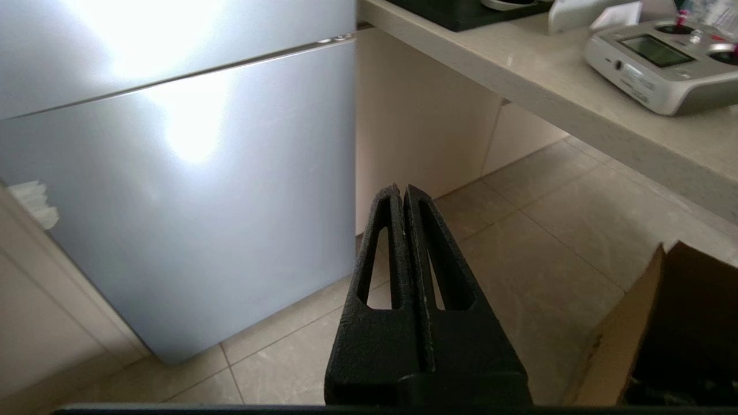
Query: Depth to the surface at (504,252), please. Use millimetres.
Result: About 1411 mm from the camera.
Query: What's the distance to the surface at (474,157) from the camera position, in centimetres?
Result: It's about 146.8 cm away.
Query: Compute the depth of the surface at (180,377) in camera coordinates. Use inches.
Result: The depth is 41.4 in.
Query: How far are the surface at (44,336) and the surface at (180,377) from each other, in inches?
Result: About 13.6 in, straight-line.
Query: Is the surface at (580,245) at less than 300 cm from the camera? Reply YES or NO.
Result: YES
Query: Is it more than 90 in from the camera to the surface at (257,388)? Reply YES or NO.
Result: NO
